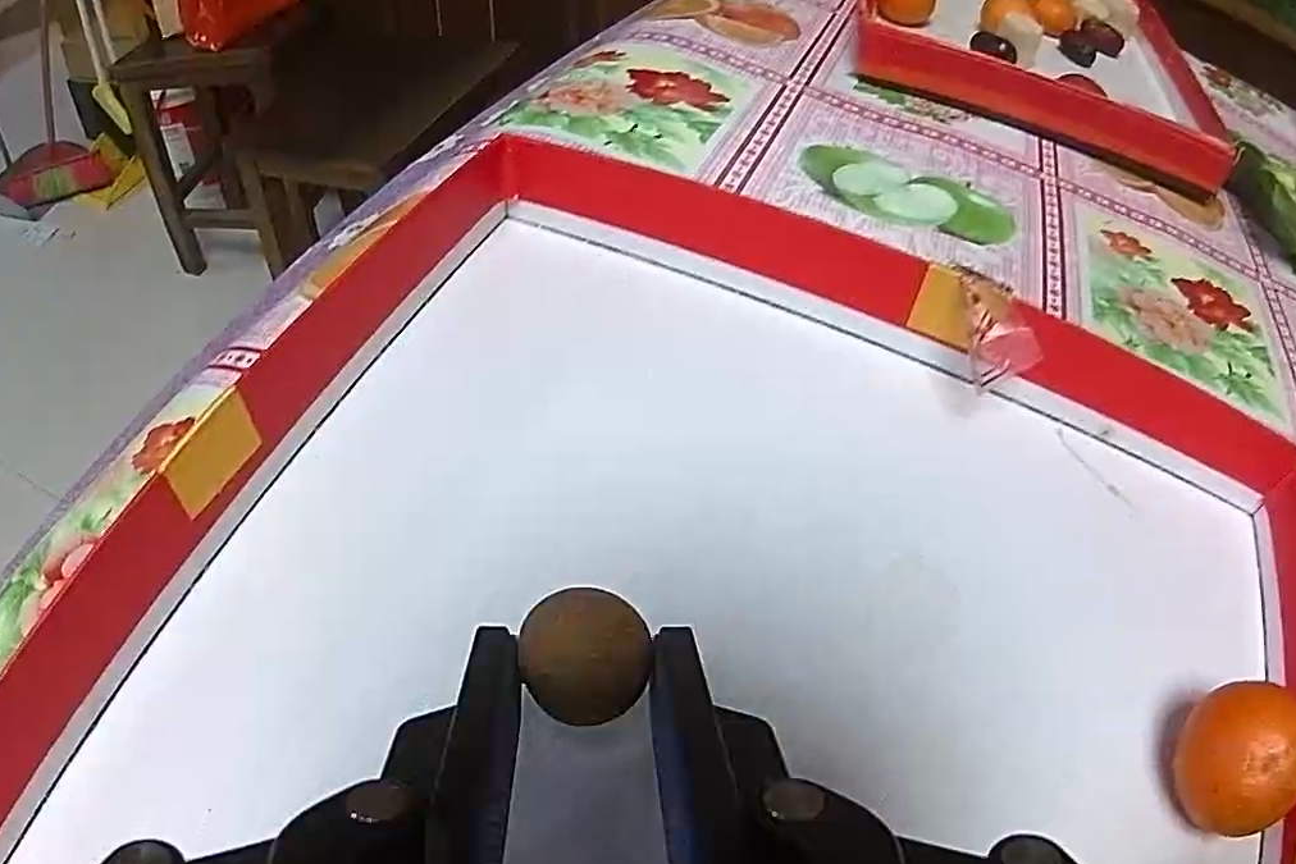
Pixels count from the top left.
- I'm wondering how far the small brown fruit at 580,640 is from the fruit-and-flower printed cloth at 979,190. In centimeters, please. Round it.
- 26 cm.
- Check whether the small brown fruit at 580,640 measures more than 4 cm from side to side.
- No.
